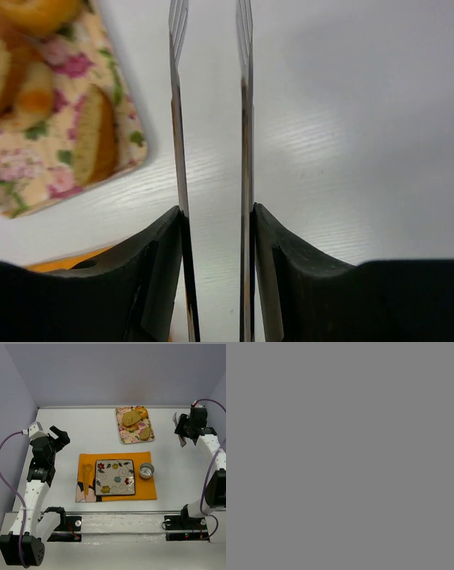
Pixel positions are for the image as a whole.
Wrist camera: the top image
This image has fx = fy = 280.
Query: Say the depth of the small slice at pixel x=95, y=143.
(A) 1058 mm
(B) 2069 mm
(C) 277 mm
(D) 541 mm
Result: C
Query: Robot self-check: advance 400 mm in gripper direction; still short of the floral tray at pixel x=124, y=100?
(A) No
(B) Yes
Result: A
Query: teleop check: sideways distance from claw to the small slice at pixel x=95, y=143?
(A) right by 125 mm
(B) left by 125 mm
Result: B
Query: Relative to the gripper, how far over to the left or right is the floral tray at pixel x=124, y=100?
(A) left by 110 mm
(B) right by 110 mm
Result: A
